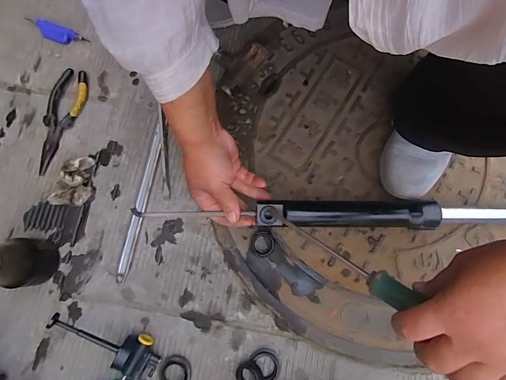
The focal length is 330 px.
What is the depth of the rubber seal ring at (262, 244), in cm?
49.2
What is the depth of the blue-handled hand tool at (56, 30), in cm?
57.3
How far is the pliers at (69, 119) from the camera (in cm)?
53.0
